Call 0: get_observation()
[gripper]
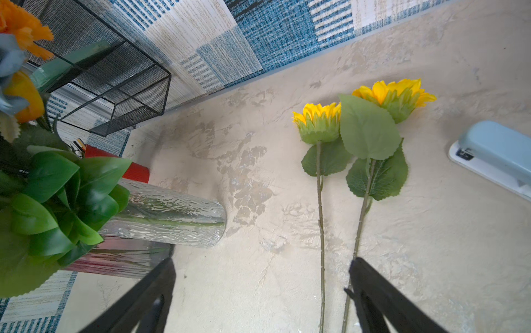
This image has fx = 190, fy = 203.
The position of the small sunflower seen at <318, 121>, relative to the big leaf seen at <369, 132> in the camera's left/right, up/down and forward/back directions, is 2.3 inches left, 0.7 inches up and 1.1 inches forward.
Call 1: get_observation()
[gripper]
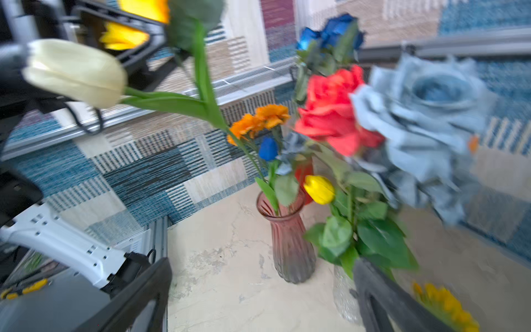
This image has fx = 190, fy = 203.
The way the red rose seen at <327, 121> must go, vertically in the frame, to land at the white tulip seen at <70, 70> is up.
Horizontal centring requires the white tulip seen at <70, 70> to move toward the right.
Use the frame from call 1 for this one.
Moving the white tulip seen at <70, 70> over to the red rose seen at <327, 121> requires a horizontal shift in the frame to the right.
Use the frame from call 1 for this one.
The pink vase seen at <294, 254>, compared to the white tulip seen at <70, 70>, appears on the right side in the image.
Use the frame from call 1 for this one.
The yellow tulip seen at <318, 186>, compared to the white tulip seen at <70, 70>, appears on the right side in the image.
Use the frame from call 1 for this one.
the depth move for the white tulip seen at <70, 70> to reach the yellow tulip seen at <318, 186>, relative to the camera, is farther
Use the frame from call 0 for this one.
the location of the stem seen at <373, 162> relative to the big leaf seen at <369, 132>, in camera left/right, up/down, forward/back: 0.4 inches right, 1.4 inches down and 0.4 inches forward
